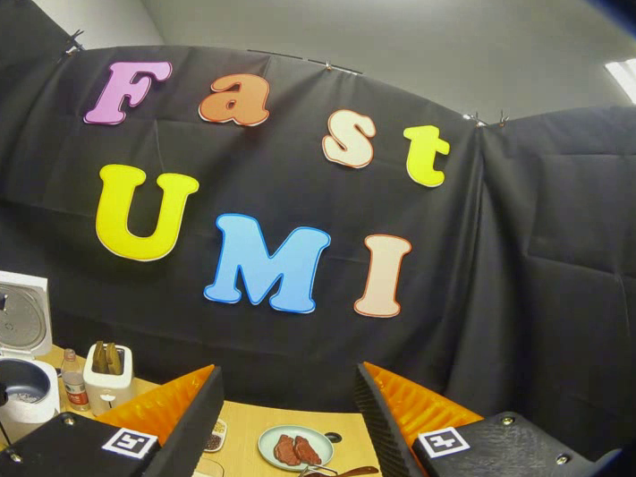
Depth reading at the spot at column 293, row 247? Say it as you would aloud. Eighty-three centimetres.
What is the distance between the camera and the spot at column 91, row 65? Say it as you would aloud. Sixty-two centimetres.
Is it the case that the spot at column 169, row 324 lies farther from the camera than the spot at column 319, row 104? No.
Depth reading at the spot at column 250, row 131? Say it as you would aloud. Eighty centimetres.
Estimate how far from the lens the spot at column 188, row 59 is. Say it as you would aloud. Seventy-four centimetres.
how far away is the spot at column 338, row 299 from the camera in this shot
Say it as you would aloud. Eighty-seven centimetres.
